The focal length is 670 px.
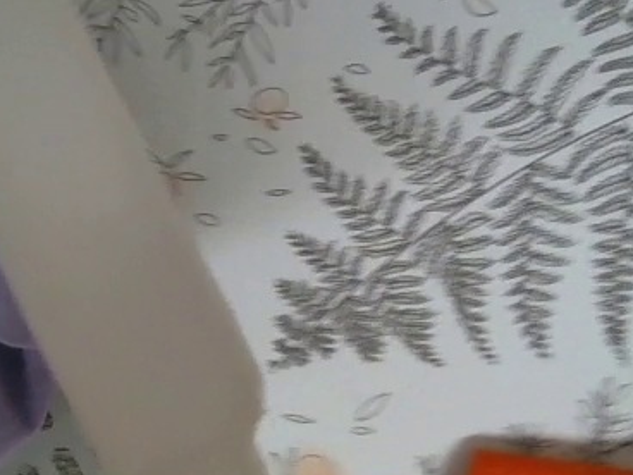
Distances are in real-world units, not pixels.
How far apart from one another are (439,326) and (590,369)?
37 mm

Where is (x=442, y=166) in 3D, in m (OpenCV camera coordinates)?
(0.030, -0.017, 0.165)

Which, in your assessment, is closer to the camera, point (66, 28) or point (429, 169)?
point (66, 28)

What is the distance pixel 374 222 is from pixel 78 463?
0.09 metres

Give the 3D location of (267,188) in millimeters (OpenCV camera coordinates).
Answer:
(-12, -12, 163)

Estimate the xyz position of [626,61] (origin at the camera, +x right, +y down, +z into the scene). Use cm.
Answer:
(7.2, -4.1, 16.7)

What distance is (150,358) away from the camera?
7.0cm

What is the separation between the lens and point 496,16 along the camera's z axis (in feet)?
0.55

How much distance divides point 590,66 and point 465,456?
0.318 ft

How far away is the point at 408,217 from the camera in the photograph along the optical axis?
0.16 metres

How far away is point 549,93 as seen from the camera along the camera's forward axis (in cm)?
16.6

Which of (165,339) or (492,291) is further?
(492,291)

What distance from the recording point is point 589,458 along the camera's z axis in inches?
6.45

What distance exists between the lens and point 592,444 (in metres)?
0.16

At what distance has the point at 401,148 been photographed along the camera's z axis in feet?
0.54

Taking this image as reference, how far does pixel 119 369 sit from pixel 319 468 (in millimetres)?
104

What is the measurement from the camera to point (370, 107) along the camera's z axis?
16.5cm

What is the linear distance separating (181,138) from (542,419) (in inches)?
4.32

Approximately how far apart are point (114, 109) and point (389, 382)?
11.1 cm

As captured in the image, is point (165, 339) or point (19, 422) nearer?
point (165, 339)

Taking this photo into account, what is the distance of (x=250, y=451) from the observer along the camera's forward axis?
2.83 inches
